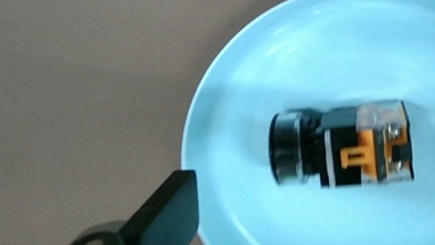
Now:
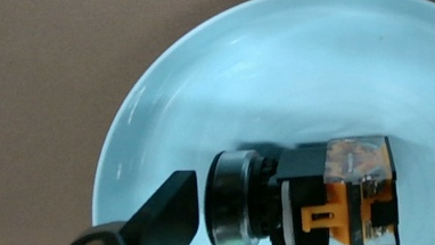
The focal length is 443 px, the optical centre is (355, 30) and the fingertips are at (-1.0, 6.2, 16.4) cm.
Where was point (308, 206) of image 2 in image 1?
[346, 148]
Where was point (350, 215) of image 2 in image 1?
[376, 155]
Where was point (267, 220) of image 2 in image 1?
[315, 160]
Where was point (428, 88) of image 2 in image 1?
[434, 62]
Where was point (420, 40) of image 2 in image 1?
[425, 23]
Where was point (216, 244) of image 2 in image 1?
[279, 180]
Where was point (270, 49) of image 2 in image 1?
[309, 34]
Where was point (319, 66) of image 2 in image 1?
[348, 46]
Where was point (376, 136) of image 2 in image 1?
[394, 100]
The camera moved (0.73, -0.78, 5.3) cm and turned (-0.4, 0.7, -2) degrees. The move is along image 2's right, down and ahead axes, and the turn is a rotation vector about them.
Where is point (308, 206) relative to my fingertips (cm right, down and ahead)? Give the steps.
In image 1: (346, 148)
Lens distortion: small
Without the rotation = (346, 148) rotated by (0.4, -0.7, 2) degrees = (337, 144)
Disparity in y = 144 - 206 = -62 px
Pixels from centre = 144 - 30 = 114 px
Depth = (focal length × move down - pixels from centre × move ahead) / disparity = (443 × (-0.78) - 114 × 5.3) / (-62) = (-345.54 - 604.2) / (-62) = -949.74 / (-62) = 15.3 cm
Right of the camera = (x - centre x) × depth / focal length = (308 - 355) × 15.3 / 443 = -1.6 cm
Down from the camera = (y - centre y) × depth / focal length = (206 - 30) × 15.3 / 443 = 6.1 cm
From the fingertips = (right, down, depth) - fingertips = (-1.6, 6.1, 15.3) - (-1.0, 6.2, 16.4) = (-0.6, -0.1, -1.1) cm
Would the fingertips close on that exact spot? yes
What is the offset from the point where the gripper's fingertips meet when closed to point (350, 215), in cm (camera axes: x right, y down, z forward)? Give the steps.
In image 1: (376, 155)
Lens distortion: small
Without the rotation = (376, 155) rotated by (0.4, -0.7, 2) degrees = (366, 152)
Disparity in y = 152 - 215 = -63 px
Pixels from centre = 152 - 30 = 122 px
Depth = (focal length × move down - pixels from centre × move ahead) / disparity = (443 × (-0.78) - 122 × 5.3) / (-63) = (-345.54 - 646.6) / (-63) = -992.14 / (-63) = 15.7 cm
Right of the camera = (x - centre x) × depth / focal length = (350 - 355) × 15.7 / 443 = -0.2 cm
Down from the camera = (y - centre y) × depth / focal length = (215 - 30) × 15.7 / 443 = 6.6 cm
From the fingertips = (right, down, depth) - fingertips = (-0.2, 6.6, 15.7) - (-1.0, 6.2, 16.4) = (0.8, 0.4, -0.7) cm
Would the fingertips close on that exact spot? yes
